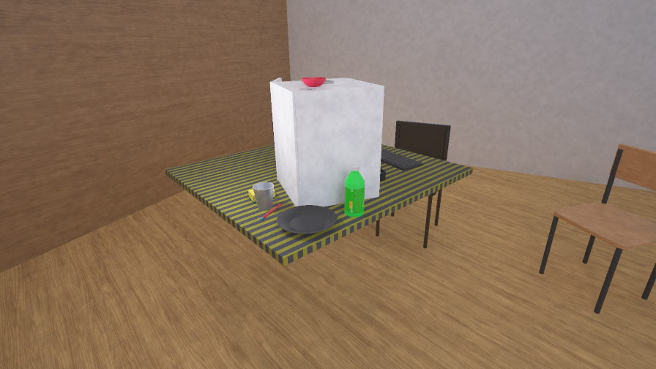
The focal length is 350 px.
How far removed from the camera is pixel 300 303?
209.2 centimetres

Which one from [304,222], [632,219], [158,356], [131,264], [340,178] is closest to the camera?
[304,222]

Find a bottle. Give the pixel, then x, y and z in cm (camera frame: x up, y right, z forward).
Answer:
[354, 192], at (-2.9, 9.1, 119.0)

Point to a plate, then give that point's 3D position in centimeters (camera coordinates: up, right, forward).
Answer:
[307, 219], at (-12.0, -7.2, 120.7)

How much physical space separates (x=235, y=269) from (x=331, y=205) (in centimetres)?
137.1

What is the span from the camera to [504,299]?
2.097 m

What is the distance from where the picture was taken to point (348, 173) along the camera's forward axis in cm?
129.0

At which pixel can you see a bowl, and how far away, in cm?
(313, 83), 120.1 cm

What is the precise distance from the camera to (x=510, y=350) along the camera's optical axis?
1.759 m

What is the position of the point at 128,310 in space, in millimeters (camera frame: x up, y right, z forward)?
(-743, -1175, 2055)

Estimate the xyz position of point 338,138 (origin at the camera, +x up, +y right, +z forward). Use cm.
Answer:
(16.1, 3.7, 122.7)

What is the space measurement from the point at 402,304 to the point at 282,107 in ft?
4.637

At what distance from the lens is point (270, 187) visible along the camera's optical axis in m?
1.305

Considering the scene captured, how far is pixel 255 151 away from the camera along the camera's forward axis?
6.416 ft

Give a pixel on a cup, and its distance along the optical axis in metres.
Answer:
[263, 195], 1.250 metres

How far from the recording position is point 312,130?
118.2 centimetres

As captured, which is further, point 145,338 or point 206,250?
point 206,250

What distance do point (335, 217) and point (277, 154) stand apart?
465 millimetres

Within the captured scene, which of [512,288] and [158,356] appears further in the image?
[512,288]

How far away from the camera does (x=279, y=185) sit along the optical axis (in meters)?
1.500

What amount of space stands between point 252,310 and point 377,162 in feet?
4.152
